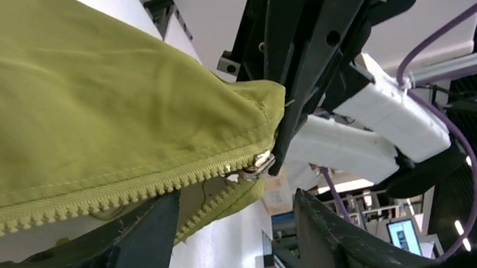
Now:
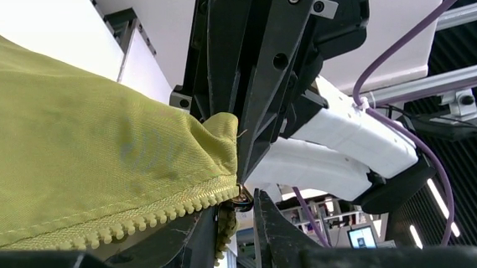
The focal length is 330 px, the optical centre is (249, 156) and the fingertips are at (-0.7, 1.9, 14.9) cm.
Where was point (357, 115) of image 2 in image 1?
[399, 94]
